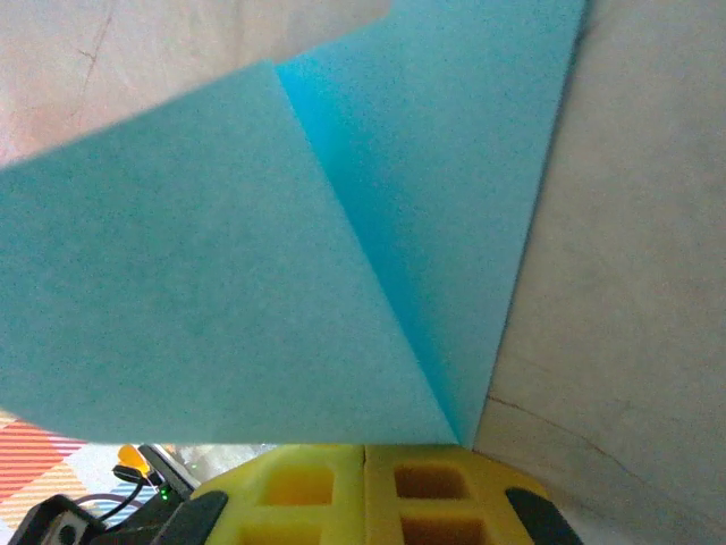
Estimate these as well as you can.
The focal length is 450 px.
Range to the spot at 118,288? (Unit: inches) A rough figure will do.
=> Roughly 3 inches.
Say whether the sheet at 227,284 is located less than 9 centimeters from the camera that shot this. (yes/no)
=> yes
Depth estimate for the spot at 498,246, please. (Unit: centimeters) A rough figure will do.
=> Estimated at 5 centimeters.
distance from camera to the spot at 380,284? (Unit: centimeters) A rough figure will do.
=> Estimated at 6 centimeters.
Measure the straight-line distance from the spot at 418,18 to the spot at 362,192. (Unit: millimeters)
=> That's roughly 20 millimeters.
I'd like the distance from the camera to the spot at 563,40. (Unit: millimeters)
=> Approximately 36 millimeters.
